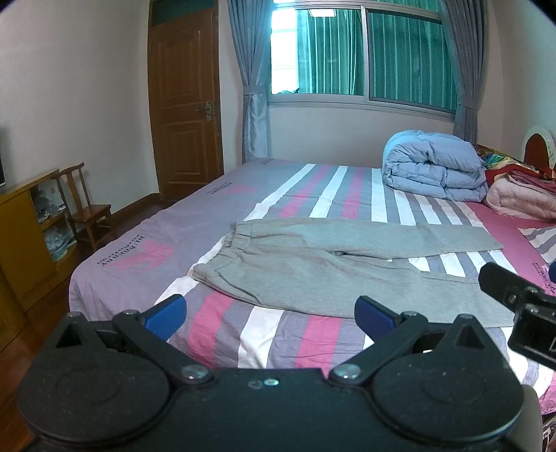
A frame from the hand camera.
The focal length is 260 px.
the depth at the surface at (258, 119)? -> approx. 209 centimeters
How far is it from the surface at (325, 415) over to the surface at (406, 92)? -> approx. 245 centimeters
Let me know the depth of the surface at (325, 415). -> approx. 5 centimeters
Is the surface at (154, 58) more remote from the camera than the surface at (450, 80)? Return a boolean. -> true
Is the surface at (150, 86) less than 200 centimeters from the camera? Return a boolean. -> false
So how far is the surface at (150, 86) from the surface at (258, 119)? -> approx. 153 centimeters
